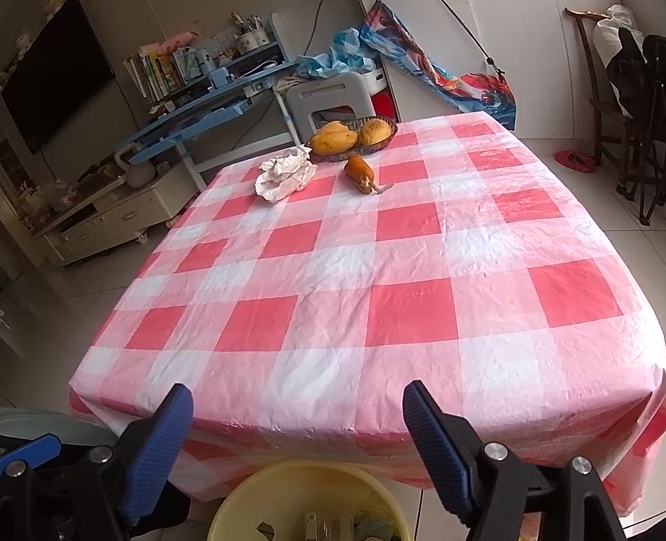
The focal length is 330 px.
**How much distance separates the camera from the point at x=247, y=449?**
19.4 cm

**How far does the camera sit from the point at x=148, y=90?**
123.7 cm

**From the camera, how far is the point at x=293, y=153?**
43.4 cm

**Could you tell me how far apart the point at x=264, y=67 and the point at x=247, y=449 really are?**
142.0 cm

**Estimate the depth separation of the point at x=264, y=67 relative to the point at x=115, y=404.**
97.0 cm

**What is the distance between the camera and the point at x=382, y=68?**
107.7 cm

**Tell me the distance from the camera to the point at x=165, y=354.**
23.4 cm

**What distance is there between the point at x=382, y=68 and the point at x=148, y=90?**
109.4 cm

